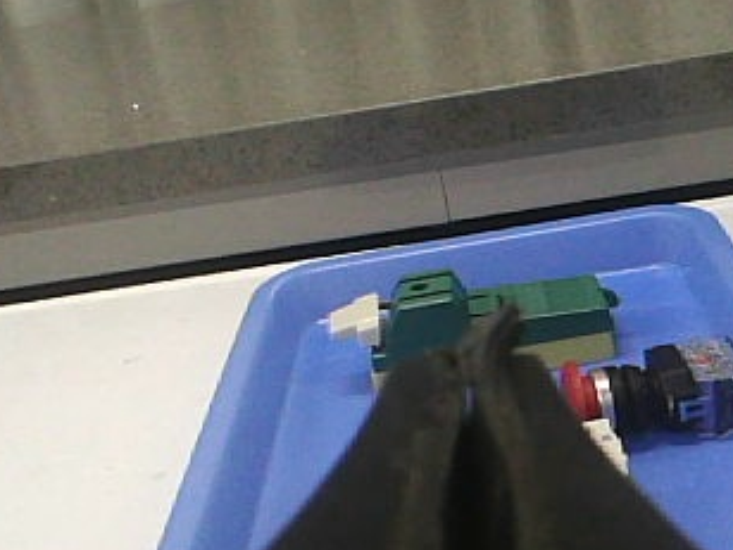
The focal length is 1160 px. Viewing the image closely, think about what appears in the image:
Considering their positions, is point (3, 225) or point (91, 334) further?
point (3, 225)

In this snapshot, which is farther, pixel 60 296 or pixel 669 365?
pixel 60 296

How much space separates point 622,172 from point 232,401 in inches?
12.40

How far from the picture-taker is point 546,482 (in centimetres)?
9.1

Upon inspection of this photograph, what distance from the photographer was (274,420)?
1.891 feet

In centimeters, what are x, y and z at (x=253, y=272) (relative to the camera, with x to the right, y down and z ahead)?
(-7.3, -0.2, 77.0)

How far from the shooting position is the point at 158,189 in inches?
30.33

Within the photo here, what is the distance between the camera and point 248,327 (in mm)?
629

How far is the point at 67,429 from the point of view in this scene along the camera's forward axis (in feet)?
2.056

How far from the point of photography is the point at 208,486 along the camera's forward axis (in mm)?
493

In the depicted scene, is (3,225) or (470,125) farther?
(3,225)

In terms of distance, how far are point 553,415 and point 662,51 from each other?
660 mm

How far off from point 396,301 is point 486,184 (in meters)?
0.207

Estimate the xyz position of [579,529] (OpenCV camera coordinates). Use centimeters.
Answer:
(1.5, 1.8, 8.3)

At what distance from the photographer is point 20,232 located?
2.605 ft

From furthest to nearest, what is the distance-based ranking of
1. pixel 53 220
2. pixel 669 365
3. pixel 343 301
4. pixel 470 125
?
pixel 53 220 > pixel 470 125 > pixel 343 301 > pixel 669 365

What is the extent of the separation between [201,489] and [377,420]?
39.9 centimetres

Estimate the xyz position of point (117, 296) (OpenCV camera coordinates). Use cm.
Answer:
(-16.0, 1.3, 77.9)

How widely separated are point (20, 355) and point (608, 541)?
68.3 cm

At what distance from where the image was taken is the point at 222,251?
0.791 metres

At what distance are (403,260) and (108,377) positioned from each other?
176 mm

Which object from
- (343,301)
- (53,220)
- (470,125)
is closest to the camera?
(343,301)

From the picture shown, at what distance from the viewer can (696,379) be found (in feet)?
1.571
